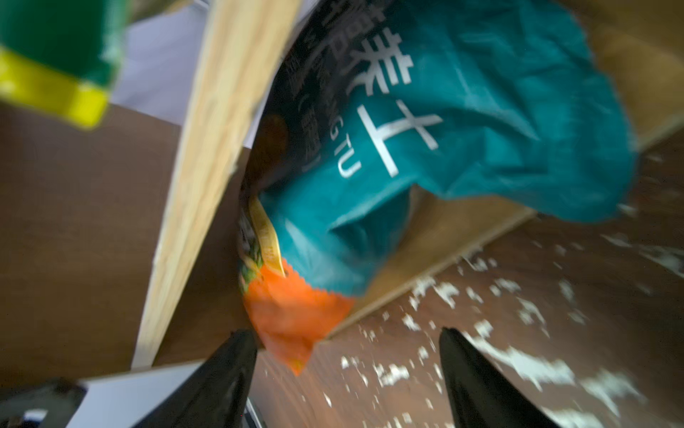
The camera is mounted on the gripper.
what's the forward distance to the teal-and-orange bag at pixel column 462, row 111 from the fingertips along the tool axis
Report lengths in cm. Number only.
3

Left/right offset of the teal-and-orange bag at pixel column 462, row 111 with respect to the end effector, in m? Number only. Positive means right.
+0.04

